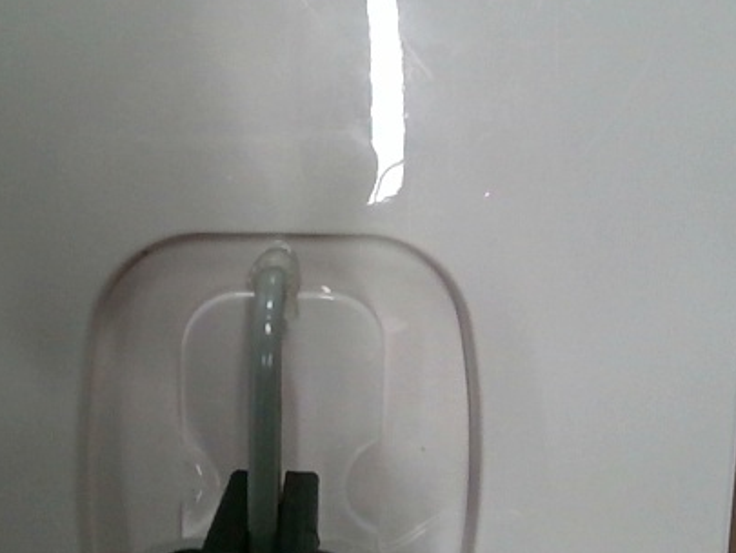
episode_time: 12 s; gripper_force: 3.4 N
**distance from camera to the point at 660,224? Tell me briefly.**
Maybe 0.179 meters.

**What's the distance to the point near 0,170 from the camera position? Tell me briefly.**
0.163 meters, roughly.

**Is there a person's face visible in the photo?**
No, there isn't.

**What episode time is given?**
12 s

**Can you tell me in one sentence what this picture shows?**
A dark gripper at the bottom edge lines up with a greyish-green tube-like piece over a glossy white surface that has a rounded, recessed panel.

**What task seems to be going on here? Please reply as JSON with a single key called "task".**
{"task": "handling a greyish-green tube-like piece at a recessed panel on a glossy white surface"}

